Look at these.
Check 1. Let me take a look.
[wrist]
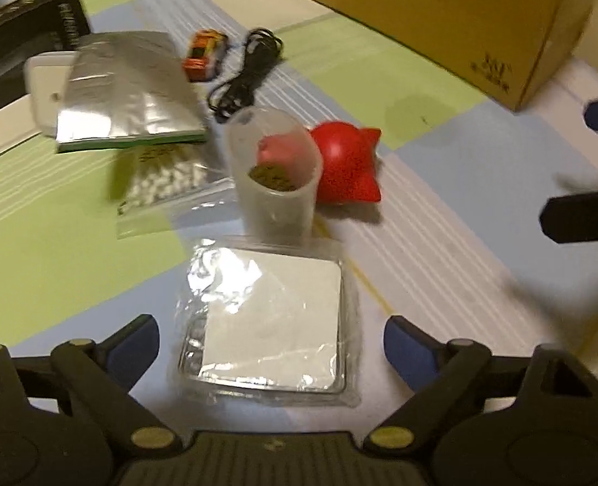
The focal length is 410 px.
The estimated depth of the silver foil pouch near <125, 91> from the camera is two hundred fourteen millimetres.
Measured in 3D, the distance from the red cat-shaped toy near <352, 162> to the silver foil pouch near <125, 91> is one hundred thirty-seven millimetres.
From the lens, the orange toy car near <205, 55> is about two hundred ninety-seven millimetres away.
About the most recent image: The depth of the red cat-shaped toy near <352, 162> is two hundred ten millimetres.
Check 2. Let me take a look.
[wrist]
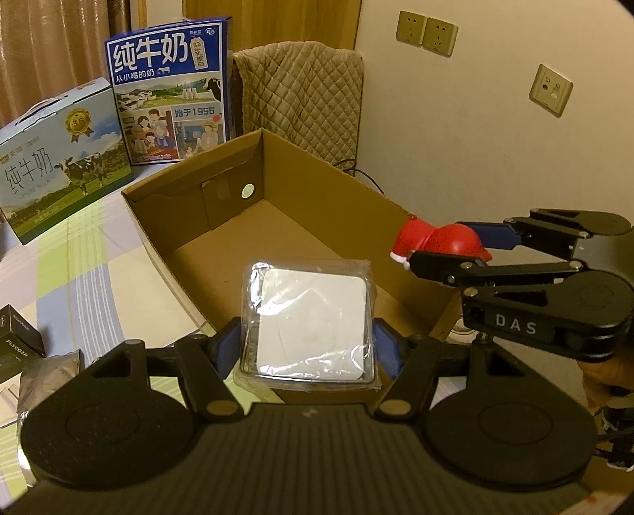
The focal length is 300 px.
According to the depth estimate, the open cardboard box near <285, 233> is four hundred thirty-five millimetres from the camera.
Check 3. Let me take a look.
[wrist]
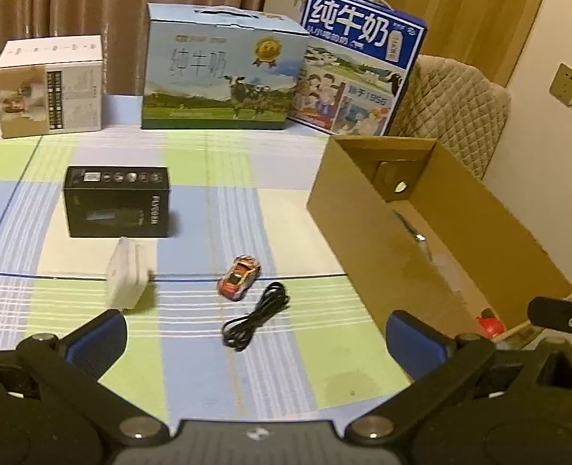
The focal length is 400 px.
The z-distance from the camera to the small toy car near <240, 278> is four hundred fifty-four millimetres.
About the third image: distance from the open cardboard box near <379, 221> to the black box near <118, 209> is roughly three hundred two millimetres
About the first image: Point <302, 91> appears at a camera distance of two hundred ninety-two millimetres.
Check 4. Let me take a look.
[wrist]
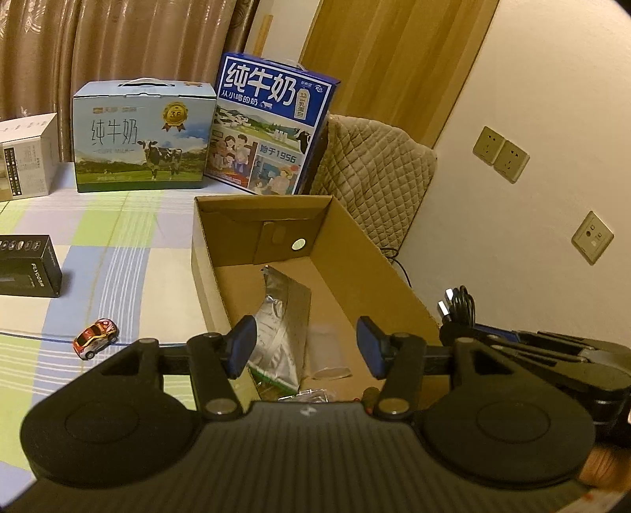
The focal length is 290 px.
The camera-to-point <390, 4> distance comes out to four hundred eighty-three millimetres.
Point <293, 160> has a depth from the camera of five hundred sixty-seven millimetres.
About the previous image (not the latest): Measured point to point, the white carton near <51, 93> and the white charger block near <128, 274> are three hundred seventy-two millimetres apart.
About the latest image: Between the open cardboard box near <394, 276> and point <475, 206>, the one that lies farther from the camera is point <475, 206>.
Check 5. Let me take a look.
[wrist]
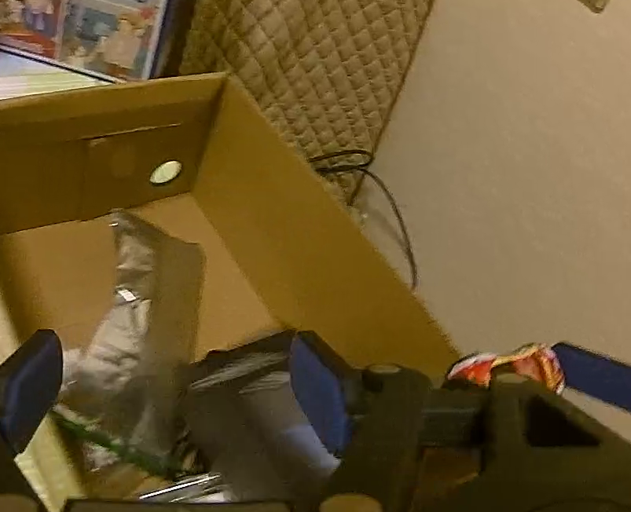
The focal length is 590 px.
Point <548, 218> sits seven hundred ninety-eight millimetres from the camera.
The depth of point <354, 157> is nine hundred ninety-eight millimetres.
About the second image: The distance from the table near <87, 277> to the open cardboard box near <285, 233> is three hundred eleven millimetres.
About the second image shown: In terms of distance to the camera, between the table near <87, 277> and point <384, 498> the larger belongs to the table near <87, 277>.
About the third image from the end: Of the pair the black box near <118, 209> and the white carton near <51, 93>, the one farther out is the white carton.
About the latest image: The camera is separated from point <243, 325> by four hundred forty-nine millimetres.
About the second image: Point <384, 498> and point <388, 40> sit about eight hundred ninety-two millimetres from each other.
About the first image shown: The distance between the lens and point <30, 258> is two hundred nine millimetres.
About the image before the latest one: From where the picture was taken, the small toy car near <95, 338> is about two hundred seventy-two millimetres away.
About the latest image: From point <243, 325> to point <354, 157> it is six hundred four millimetres.
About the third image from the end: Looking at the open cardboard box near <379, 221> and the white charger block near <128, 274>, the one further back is the open cardboard box.
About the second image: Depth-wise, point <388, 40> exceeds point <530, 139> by one hundred forty-three millimetres.
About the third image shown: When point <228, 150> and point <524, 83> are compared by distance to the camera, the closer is point <228, 150>.
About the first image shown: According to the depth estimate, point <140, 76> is two hundred twenty-four millimetres from the camera.
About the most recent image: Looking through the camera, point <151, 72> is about five hundred sixty-six millimetres away.
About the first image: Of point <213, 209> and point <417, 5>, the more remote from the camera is point <417, 5>.
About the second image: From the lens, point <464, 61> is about five hundred nineteen millimetres away.
